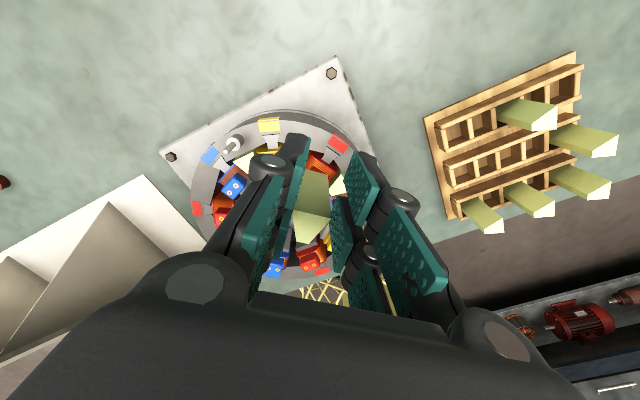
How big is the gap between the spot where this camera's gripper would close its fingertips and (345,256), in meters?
0.035

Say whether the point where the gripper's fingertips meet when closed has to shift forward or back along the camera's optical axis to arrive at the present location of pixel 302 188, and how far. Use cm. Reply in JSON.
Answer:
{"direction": "forward", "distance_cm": 4.4}

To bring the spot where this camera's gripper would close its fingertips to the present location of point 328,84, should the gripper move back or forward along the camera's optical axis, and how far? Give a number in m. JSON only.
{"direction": "forward", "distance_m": 0.159}

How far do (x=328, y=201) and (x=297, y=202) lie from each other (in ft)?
0.080

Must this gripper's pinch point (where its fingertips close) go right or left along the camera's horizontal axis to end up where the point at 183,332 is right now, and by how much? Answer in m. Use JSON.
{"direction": "left", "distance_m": 0.017}

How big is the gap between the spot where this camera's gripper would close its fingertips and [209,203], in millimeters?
219

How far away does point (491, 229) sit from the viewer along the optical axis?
0.312 m

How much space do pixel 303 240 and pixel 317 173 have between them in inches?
2.69

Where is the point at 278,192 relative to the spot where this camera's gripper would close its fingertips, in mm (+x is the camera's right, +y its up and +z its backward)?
(-13, 1, 58)

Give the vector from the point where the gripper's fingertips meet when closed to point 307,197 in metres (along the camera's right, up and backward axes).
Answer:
(-0.009, 0.000, -0.035)

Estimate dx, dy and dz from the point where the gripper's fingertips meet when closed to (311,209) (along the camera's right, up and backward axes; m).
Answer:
(-0.006, -0.008, -0.024)

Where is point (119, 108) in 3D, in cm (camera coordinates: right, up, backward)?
(-26.2, 11.9, -31.1)

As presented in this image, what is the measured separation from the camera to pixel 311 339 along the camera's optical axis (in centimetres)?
3.3

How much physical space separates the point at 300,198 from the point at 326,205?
0.018 metres

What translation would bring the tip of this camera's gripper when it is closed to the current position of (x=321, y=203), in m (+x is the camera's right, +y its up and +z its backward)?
(0.001, -0.004, -0.034)

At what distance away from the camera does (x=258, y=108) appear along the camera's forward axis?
300 millimetres

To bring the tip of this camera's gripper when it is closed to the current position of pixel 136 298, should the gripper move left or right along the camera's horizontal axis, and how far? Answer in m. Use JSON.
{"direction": "left", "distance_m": 0.025}

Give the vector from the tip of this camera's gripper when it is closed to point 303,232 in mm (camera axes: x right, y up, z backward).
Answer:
(-11, -23, -26)

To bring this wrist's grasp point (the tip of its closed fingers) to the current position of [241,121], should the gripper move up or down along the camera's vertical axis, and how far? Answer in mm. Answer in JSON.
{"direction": "up", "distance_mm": 97}

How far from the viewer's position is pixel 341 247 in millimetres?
113
